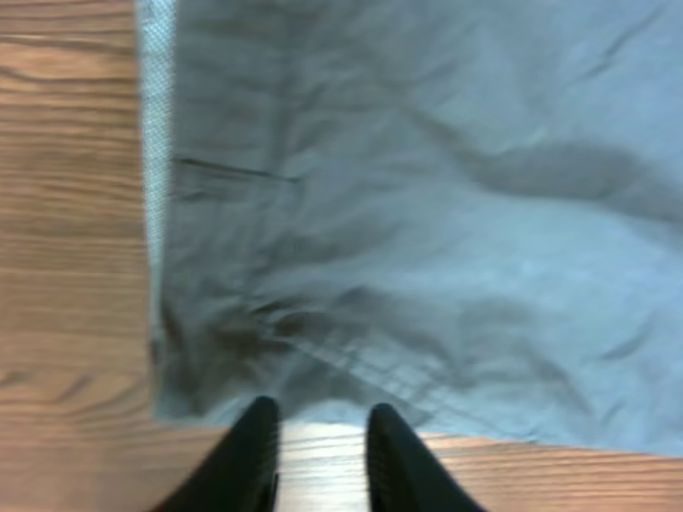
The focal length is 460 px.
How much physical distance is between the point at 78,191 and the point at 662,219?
0.25m

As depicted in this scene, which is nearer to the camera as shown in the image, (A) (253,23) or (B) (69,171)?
(A) (253,23)

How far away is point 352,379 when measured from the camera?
241mm

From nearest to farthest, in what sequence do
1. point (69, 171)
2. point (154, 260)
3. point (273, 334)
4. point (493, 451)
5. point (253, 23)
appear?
point (253, 23) → point (69, 171) → point (154, 260) → point (273, 334) → point (493, 451)

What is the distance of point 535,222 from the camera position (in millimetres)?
202

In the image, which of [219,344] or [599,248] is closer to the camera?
[599,248]

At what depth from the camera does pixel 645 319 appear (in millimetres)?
227

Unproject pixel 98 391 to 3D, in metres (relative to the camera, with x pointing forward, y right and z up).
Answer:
(0.245, -0.132, -0.074)

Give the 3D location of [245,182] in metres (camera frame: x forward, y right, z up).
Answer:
(0.191, -0.040, 0.030)

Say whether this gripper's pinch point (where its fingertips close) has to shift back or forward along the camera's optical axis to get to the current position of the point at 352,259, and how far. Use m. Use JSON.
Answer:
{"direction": "forward", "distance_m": 0.113}

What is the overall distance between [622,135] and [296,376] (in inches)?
7.18

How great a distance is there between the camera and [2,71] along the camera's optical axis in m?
0.17

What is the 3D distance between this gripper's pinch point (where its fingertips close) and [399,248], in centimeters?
12.1

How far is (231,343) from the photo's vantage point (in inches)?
9.06

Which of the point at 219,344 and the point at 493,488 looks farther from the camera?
the point at 493,488

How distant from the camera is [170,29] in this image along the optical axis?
0.534ft

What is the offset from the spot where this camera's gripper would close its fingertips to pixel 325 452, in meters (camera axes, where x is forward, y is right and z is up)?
(0.175, -0.006, -0.082)

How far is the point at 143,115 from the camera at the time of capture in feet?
0.58

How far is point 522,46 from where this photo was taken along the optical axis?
169 millimetres

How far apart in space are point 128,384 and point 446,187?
0.19 metres

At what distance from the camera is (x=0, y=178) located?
0.19 m

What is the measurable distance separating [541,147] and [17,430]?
0.31 meters

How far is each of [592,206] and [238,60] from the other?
0.514 feet

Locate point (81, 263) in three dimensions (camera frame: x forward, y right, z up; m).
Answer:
(0.207, -0.119, -0.004)

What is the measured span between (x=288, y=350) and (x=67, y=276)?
0.361 ft

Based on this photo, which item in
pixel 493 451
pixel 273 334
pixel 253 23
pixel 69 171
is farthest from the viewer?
pixel 493 451

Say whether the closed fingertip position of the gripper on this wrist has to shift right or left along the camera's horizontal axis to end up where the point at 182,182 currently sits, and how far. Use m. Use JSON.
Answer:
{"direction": "left", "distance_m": 0.062}
